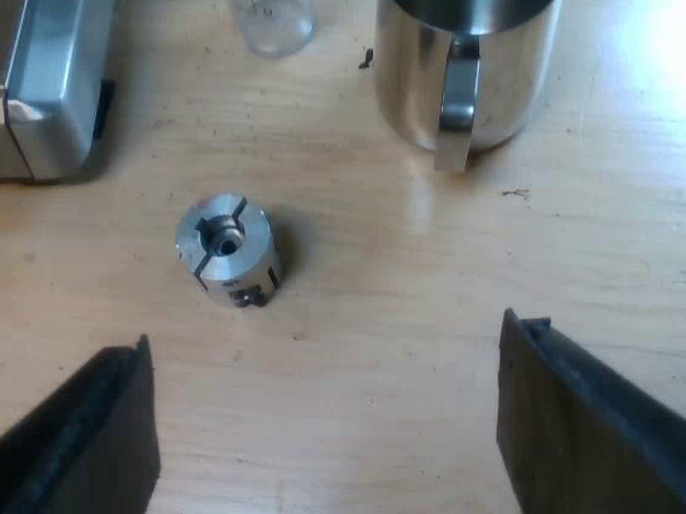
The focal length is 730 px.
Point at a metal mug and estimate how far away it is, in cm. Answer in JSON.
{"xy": [467, 3], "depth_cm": 34.3}
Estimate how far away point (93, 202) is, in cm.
36.7
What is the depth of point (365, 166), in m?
0.360
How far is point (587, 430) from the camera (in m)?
0.088
